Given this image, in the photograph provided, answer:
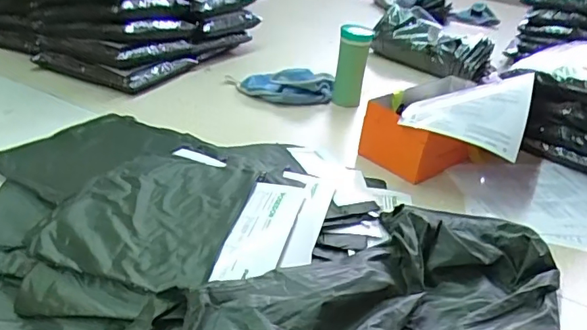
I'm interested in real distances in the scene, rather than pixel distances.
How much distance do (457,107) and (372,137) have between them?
169 mm

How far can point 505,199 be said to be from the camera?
1.00 m

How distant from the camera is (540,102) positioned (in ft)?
3.60

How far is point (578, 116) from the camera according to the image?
43.01 inches

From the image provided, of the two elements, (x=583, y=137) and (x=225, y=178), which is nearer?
(x=225, y=178)

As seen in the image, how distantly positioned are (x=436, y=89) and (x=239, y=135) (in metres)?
0.46

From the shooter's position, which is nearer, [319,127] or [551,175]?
[551,175]

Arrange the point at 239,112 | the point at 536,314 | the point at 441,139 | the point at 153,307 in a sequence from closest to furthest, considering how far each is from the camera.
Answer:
1. the point at 153,307
2. the point at 536,314
3. the point at 441,139
4. the point at 239,112

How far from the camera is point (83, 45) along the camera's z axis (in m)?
1.14

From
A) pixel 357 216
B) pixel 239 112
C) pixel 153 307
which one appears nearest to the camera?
pixel 153 307

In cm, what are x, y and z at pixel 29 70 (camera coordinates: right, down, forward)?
(-61.9, -22.3, 117.6)

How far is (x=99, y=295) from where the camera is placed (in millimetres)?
572

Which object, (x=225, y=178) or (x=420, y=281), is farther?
(x=225, y=178)

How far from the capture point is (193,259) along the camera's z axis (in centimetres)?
61.1

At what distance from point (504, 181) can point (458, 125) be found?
9.43 inches

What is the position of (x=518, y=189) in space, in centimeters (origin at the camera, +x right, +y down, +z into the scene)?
(46.7, 5.1, 104.0)

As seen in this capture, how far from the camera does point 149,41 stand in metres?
1.13

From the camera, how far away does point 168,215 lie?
0.68 meters

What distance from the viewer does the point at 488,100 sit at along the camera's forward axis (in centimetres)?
99.0

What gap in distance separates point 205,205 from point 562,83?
2.720ft

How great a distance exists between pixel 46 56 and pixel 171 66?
28.2cm

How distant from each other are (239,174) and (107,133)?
319 mm

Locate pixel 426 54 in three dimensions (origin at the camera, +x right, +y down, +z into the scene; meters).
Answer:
(0.448, -0.371, 1.686)
